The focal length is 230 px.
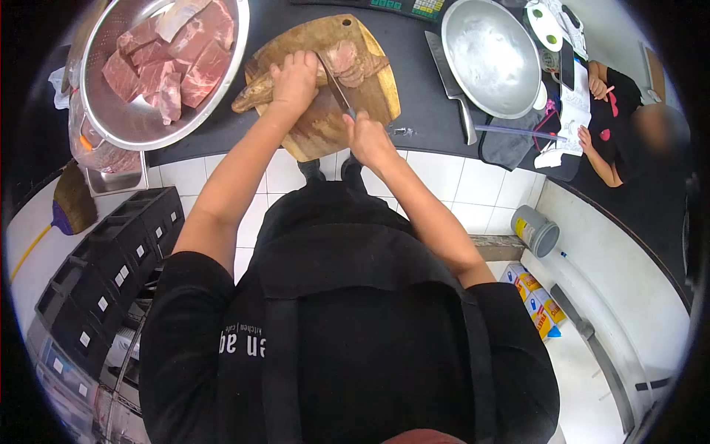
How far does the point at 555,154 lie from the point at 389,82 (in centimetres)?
63.8

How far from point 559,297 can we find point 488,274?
1618mm

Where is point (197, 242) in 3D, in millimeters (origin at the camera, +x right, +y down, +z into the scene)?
(-168, 12, 203)

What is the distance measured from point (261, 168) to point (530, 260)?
1990 mm

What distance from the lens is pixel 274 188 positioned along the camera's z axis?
1.285 metres

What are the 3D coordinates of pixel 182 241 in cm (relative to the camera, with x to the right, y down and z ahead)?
(-19.2, 1.0, 20.1)

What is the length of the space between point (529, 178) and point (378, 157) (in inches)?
74.48

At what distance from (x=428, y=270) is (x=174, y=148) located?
2.037 feet

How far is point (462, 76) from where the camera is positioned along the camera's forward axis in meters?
0.414

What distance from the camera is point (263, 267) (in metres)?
0.215

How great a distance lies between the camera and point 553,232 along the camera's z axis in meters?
1.307

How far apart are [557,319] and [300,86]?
1.949m

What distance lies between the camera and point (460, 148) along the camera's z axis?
1.681 ft

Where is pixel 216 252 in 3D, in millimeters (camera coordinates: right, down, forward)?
(-151, 23, 216)

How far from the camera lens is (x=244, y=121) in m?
0.424

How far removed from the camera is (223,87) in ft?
0.893

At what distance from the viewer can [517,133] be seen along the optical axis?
0.481 meters

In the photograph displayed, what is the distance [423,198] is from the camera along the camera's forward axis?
31.9 centimetres
